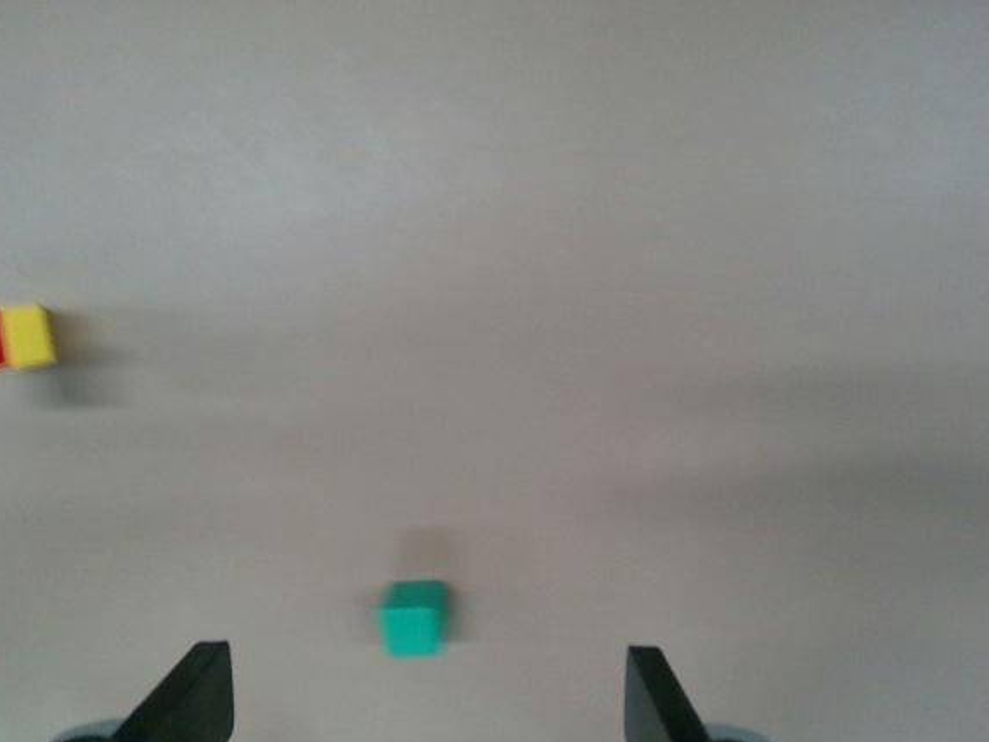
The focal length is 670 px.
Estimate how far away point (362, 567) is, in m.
0.626
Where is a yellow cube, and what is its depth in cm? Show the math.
Position in the image: (23, 325)
Edge pixels: (23, 307), (31, 365)
Apparent size = sqrt((31 - 23)^2 + (365 - 307)^2) = 59 px
Real size ≈ 5.0 cm
Depth = focal length * real size / apparent size = 670 * 5.0 / 59 = 56.8 cm
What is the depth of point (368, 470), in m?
0.598
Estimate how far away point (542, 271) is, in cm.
53.7
